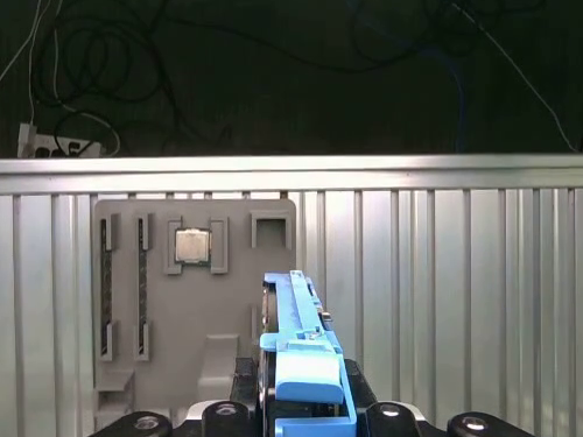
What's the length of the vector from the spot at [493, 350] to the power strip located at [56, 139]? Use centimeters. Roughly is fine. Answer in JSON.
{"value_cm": 121}

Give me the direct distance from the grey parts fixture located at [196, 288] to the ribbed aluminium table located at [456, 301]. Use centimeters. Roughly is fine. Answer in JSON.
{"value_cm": 28}

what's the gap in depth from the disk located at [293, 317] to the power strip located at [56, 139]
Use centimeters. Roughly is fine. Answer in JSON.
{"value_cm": 108}

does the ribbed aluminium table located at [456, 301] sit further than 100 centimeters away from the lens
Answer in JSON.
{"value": false}

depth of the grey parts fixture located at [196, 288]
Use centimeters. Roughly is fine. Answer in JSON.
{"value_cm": 47}

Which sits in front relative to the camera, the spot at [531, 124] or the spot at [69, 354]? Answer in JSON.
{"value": "spot at [69, 354]"}

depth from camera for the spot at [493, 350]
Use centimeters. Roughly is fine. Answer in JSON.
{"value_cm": 52}

